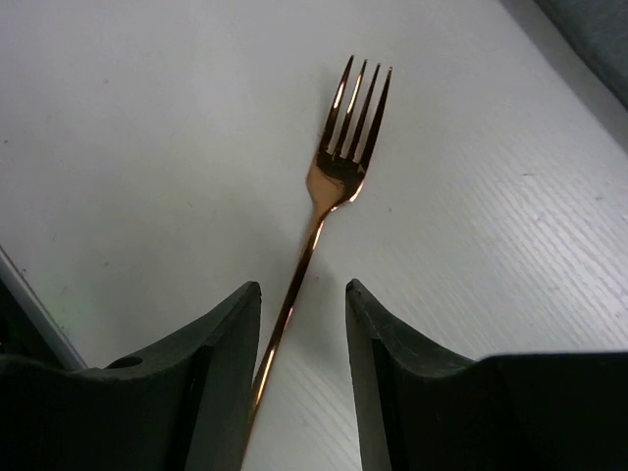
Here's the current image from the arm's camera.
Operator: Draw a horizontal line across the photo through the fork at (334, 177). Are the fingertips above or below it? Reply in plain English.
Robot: The fingertips appear below the fork at (334, 177) in the photo.
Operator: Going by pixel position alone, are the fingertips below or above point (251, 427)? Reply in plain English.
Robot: In the picture, the fingertips are above point (251, 427).
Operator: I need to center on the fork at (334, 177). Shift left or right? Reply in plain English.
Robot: The fork at (334, 177)? right.
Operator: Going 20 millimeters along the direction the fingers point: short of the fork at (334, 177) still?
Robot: yes
